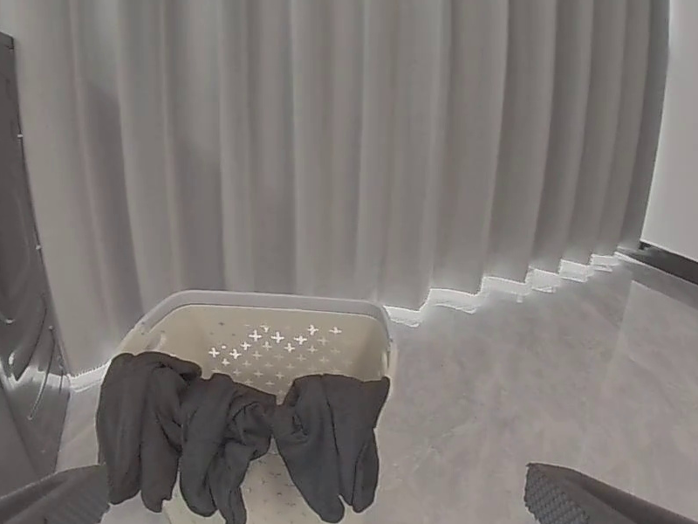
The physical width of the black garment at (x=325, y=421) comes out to 120 mm.
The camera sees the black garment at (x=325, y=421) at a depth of 492 mm.
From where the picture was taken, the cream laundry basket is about 787 mm away.
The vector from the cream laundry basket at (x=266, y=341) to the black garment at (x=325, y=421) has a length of 312 mm.
